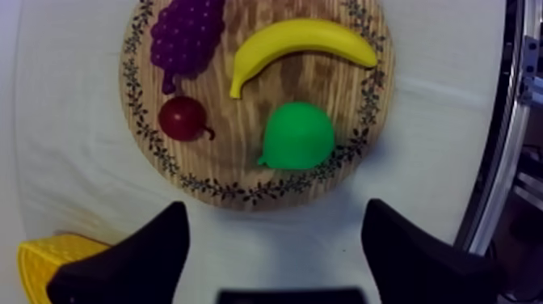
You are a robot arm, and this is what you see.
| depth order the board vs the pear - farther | the board |
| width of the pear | 7.4 centimeters |
